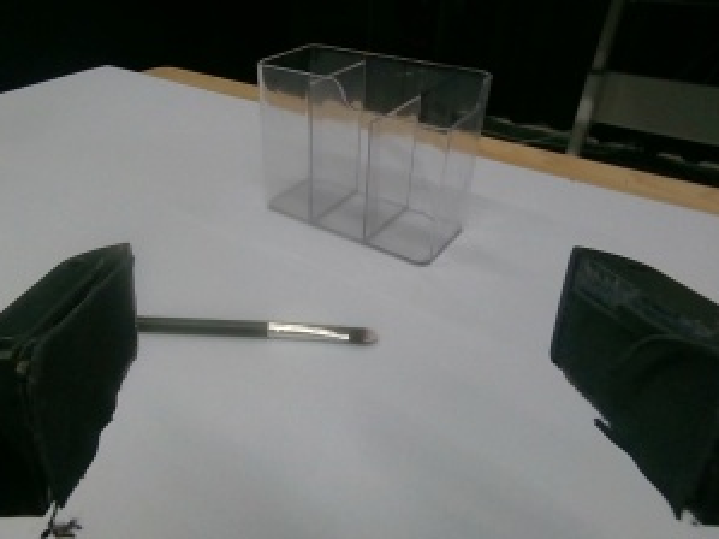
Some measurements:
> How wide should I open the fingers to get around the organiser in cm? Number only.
13.2
